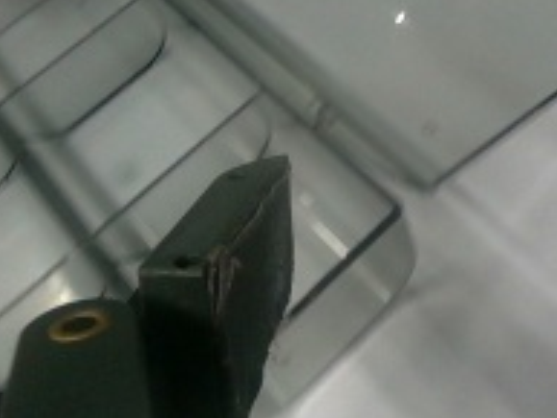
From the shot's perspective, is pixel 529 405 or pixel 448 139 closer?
pixel 529 405

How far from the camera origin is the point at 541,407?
5.70 inches

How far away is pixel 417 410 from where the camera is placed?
0.507 ft

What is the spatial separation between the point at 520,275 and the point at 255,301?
10.0 cm

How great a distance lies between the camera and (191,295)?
0.072m

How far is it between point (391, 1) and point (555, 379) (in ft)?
0.429

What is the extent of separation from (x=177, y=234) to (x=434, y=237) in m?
0.106

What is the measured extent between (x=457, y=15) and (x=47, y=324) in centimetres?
16.4

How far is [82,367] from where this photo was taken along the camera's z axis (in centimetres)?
6.7

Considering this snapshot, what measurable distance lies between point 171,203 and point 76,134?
4.6 centimetres

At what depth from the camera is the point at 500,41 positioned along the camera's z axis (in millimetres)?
186

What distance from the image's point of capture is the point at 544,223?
16.1 centimetres

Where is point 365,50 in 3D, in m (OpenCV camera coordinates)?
(0.028, -0.052, 0.201)

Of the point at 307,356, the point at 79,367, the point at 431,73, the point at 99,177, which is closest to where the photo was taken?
the point at 79,367

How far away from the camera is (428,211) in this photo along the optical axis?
0.173 metres

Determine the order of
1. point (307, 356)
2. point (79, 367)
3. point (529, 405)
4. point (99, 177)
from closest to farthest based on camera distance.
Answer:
point (79, 367) → point (529, 405) → point (307, 356) → point (99, 177)

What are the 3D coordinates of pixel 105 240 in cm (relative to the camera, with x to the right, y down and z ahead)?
(-5.0, 0.9, 20.1)

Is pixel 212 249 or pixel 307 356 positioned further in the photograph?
pixel 307 356

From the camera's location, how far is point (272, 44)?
21.3 cm

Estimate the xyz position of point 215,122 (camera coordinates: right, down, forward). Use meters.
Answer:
(-0.019, -0.028, 0.206)

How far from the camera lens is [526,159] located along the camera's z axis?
0.555ft

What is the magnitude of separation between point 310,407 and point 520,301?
2.38 inches

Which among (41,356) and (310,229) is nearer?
(41,356)
